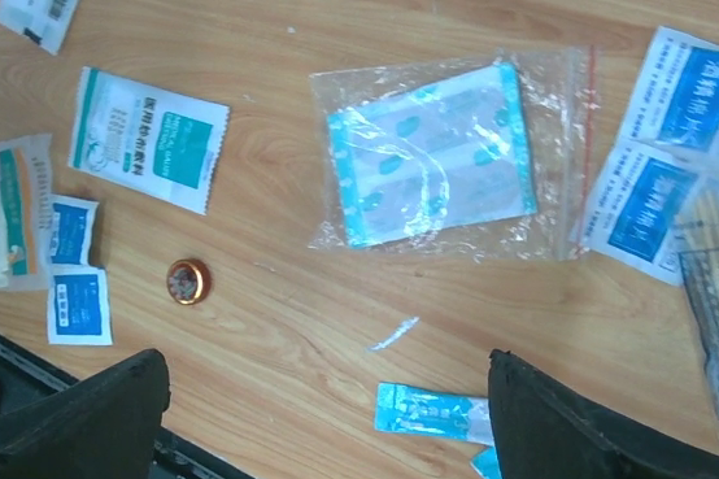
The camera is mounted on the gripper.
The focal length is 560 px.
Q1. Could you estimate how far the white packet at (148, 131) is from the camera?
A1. 31.1 centimeters.

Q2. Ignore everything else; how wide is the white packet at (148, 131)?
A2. 5.8 centimeters or so.

